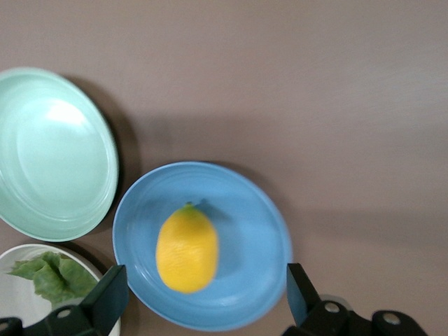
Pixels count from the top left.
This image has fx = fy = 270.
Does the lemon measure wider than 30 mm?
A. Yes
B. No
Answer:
A.
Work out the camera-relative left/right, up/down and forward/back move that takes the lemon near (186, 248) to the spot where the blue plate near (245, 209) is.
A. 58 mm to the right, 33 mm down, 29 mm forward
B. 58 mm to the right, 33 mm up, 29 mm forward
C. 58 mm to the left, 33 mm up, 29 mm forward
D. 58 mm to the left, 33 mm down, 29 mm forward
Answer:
B.
